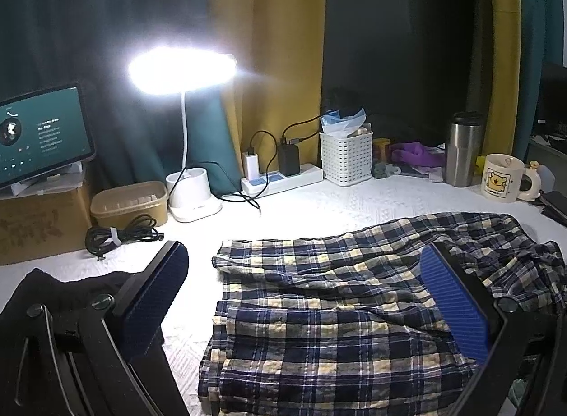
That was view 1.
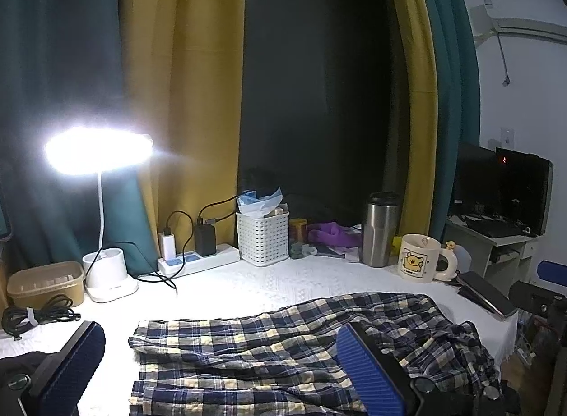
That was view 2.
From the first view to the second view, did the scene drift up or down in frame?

down

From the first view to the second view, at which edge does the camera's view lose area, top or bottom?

bottom

